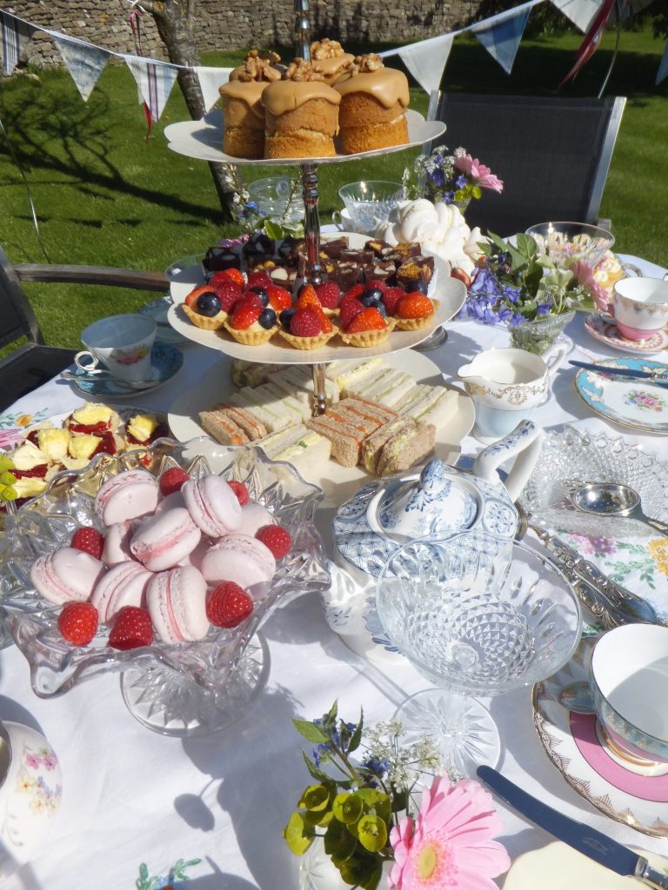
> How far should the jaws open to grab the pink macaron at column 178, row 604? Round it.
~5 cm
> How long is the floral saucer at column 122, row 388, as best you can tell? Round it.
~12 cm
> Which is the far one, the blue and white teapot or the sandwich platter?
The sandwich platter
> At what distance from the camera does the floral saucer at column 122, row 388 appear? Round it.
~85 cm
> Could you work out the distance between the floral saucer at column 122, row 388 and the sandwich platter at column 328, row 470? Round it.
~26 cm
